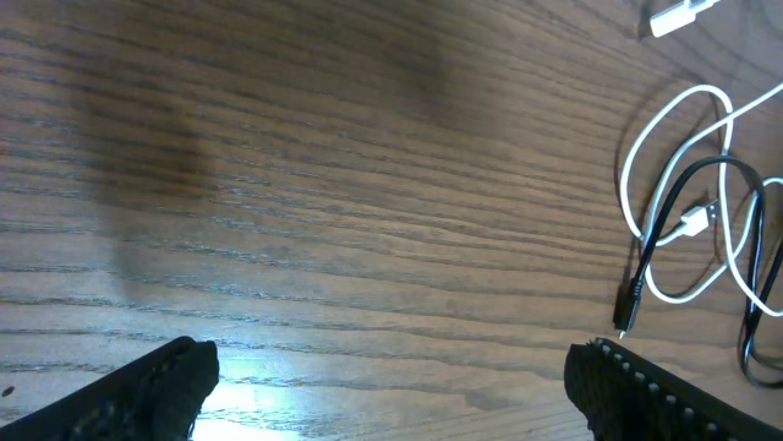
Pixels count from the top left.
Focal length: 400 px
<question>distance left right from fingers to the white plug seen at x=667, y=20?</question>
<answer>Around 0.138 m to the right.</answer>
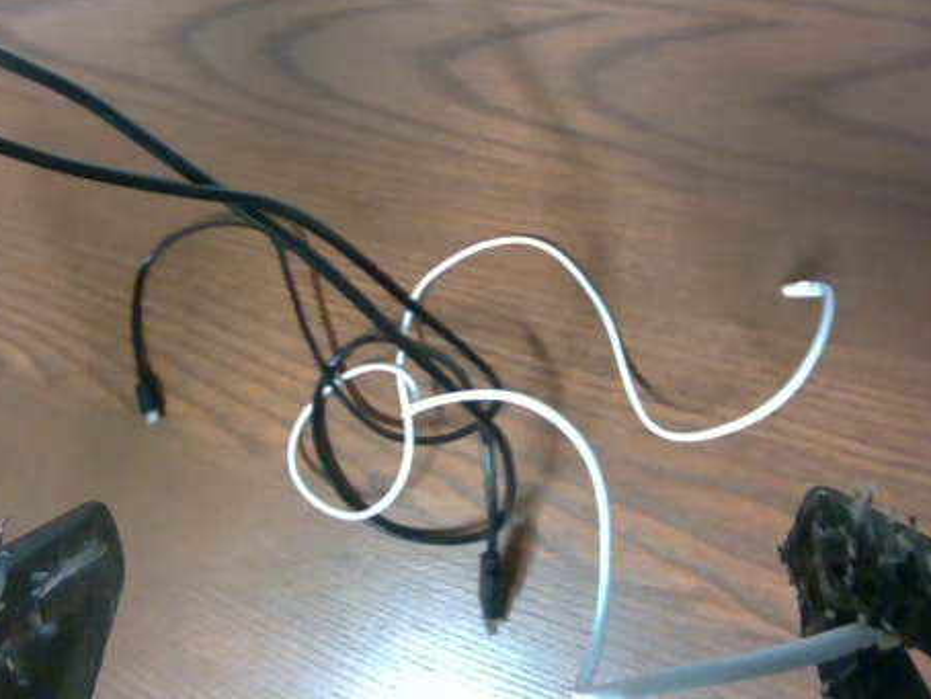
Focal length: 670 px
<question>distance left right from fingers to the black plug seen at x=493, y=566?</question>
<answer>Around 0.025 m to the right.</answer>
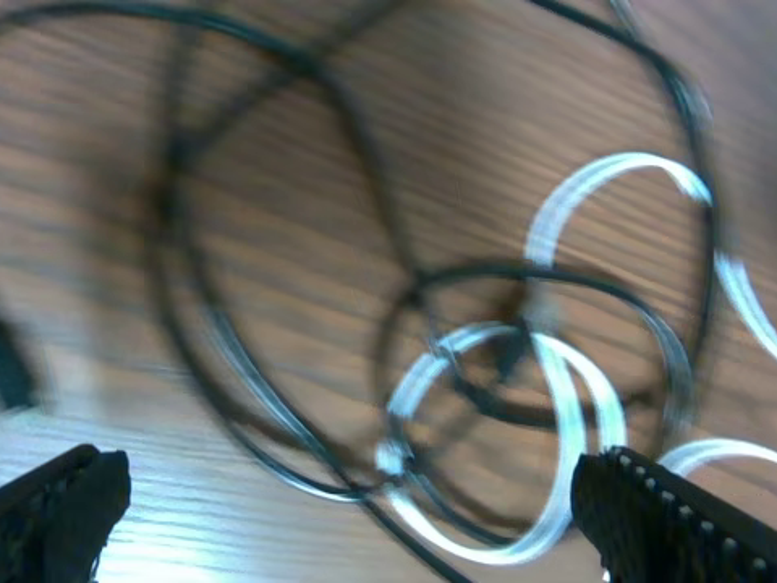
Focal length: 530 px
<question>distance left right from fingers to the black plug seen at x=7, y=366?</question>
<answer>Around 0.094 m to the left.</answer>
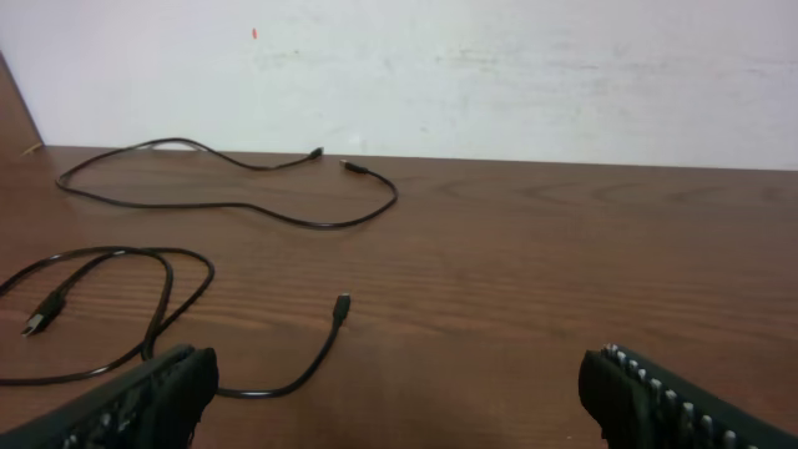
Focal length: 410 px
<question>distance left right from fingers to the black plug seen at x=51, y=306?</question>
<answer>Around 0.285 m to the left.</answer>
